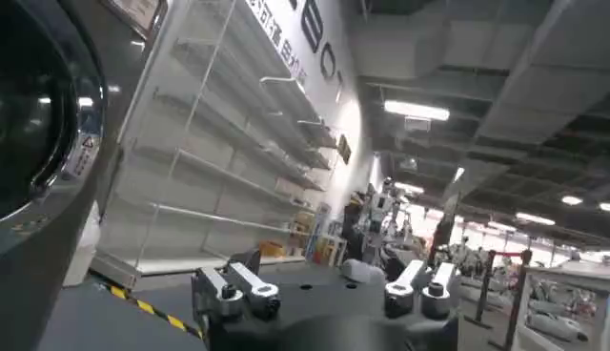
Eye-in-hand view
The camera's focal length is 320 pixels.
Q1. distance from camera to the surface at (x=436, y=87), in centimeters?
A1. About 530.7 cm.

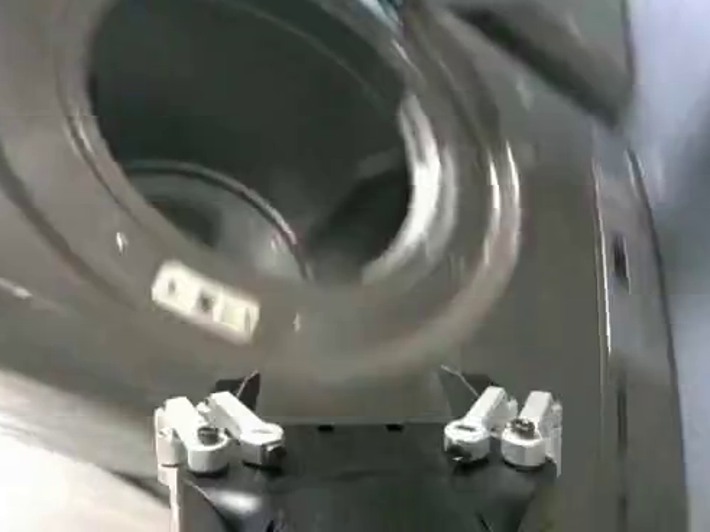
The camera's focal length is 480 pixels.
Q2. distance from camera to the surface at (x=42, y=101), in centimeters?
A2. About 35.8 cm.

